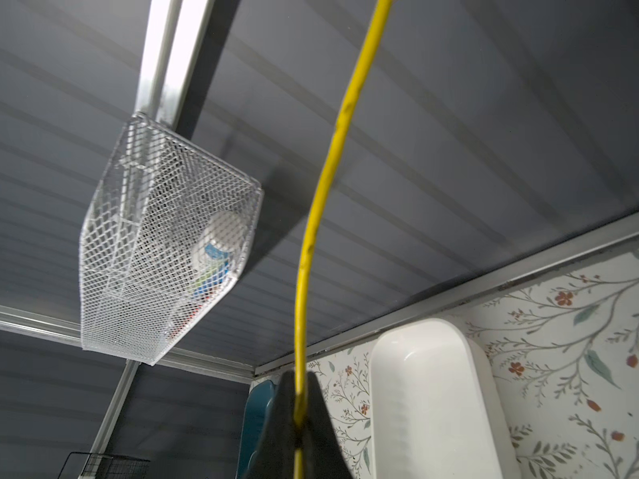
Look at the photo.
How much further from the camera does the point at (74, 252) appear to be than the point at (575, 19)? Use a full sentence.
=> The extra depth of the point at (74, 252) over the point at (575, 19) is 23.7 centimetres.
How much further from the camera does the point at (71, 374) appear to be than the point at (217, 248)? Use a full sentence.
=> The extra depth of the point at (71, 374) over the point at (217, 248) is 47.7 centimetres.
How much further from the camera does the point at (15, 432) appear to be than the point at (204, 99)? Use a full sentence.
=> The extra depth of the point at (15, 432) over the point at (204, 99) is 35.7 centimetres.
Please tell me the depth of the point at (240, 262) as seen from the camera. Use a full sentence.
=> From where the picture was taken, the point at (240, 262) is about 20.4 centimetres away.
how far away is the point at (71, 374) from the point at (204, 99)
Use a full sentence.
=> Measured in 3D, the distance from the point at (204, 99) to the point at (71, 374) is 85.9 centimetres.
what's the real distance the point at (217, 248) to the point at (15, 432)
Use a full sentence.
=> From the point at (217, 248) to the point at (15, 432) it is 84.8 centimetres.
